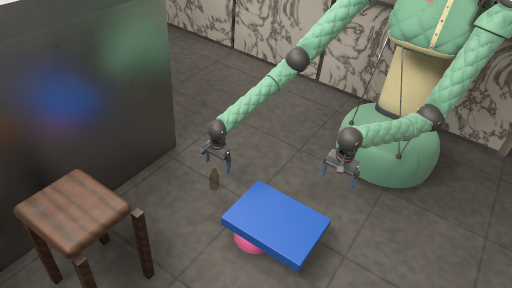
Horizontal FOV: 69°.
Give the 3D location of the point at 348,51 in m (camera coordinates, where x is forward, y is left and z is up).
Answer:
(2.420, -0.595, 0.595)

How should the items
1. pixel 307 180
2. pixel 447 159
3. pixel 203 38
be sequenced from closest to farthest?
pixel 307 180
pixel 447 159
pixel 203 38

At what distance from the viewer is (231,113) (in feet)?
5.329

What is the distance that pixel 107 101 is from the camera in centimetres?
153.1

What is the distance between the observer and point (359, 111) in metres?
2.094

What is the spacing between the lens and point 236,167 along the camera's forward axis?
198.7cm

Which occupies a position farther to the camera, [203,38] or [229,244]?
[203,38]

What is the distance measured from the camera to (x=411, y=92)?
6.332 ft

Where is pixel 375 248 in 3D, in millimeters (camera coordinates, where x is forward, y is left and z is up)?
(1662, -528, -462)

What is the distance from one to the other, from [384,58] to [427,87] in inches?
19.82

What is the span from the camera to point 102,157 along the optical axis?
1.639m

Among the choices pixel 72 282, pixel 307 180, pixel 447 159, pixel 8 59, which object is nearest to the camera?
pixel 8 59

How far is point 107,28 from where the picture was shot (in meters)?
1.385

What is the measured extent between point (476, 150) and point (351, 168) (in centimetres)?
134.6

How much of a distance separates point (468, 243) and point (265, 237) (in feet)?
3.168

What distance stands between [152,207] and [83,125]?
0.491 meters

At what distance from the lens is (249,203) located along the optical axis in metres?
1.633

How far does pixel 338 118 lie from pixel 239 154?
741mm

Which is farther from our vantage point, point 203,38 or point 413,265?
point 203,38

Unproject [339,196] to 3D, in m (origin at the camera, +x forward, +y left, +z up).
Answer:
(1.885, -0.419, -0.263)

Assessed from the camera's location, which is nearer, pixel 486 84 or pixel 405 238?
pixel 405 238

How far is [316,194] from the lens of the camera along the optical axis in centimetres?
188.3

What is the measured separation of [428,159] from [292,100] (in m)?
0.971
